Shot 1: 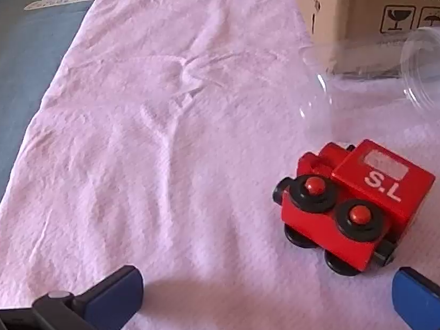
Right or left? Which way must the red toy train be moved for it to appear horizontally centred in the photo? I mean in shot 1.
left
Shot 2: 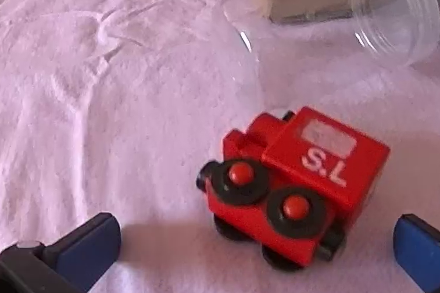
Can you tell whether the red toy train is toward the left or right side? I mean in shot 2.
right
